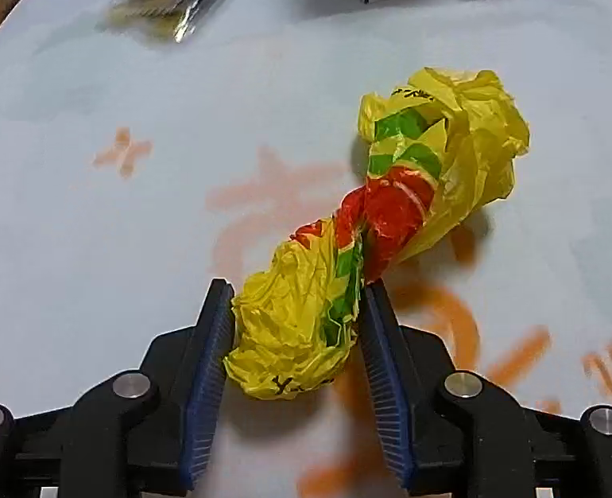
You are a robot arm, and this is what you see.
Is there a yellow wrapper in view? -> yes
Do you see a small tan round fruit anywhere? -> no
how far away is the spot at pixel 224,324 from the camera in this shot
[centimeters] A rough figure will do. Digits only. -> 11
